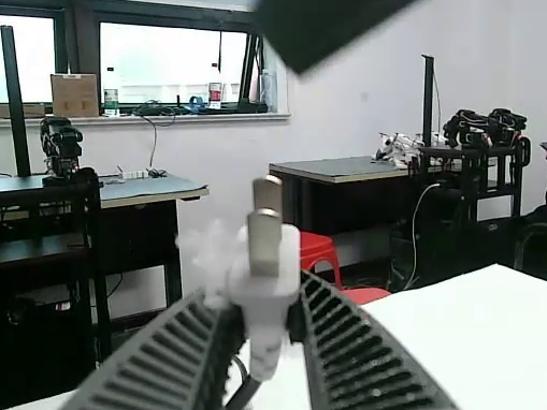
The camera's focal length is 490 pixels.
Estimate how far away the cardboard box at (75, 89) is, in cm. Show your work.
Physical size ≈ 13.3 cm
Edges: (75, 74), (75, 117)
Size in the image = 117 - 74 = 43 px
Depth = focal length · physical size / size in the image = 490 · 13.3 / 43 = 151.6 cm
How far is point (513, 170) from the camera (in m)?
1.47
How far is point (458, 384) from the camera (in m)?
0.39
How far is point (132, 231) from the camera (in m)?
1.24
